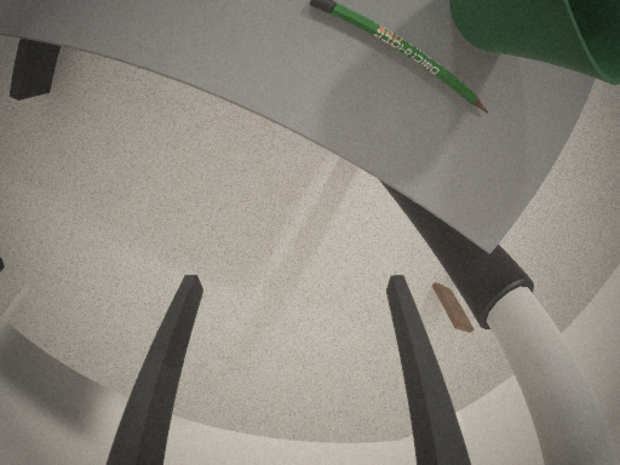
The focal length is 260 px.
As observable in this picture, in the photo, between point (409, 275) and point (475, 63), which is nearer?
point (475, 63)

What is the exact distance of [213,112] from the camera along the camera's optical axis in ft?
2.979

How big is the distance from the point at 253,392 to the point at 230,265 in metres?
1.620

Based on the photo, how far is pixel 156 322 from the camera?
155.9 centimetres

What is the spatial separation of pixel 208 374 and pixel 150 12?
8.044 feet

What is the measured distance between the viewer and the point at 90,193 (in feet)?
3.379

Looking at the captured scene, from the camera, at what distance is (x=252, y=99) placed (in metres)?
0.148

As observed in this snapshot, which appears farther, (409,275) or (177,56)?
(409,275)

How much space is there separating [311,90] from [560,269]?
2.678 metres

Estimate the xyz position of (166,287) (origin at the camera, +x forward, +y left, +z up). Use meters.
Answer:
(1.379, 0.866, -0.332)

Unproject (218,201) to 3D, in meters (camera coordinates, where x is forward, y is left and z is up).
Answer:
(1.115, 0.412, 0.139)

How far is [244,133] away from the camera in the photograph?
0.966 m

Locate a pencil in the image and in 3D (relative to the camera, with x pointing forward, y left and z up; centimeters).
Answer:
[399, 46], at (12.5, -5.5, 11.5)

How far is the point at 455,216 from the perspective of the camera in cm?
19.9

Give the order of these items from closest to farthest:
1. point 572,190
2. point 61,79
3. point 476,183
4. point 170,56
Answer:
point 170,56
point 476,183
point 61,79
point 572,190

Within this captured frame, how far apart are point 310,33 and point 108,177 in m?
1.339

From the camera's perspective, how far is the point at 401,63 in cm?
13.7

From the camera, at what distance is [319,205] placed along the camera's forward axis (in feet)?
3.772
